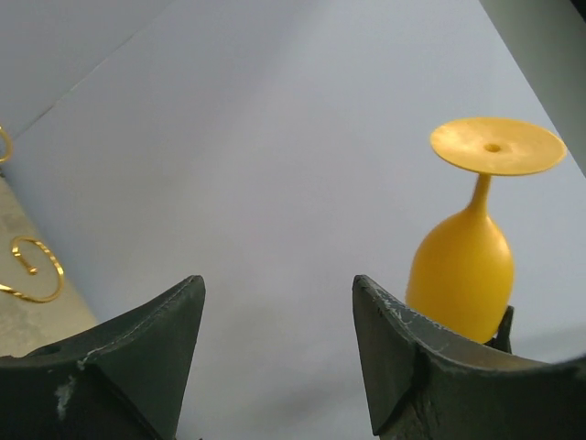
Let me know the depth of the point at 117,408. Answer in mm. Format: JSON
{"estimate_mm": 75}
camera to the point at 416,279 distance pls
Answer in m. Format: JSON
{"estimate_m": 0.290}
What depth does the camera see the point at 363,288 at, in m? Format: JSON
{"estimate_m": 0.128}
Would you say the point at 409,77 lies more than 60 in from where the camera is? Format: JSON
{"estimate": false}
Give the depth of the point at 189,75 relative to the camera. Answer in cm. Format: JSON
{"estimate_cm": 68.3}
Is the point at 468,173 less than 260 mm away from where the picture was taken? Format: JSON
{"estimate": false}
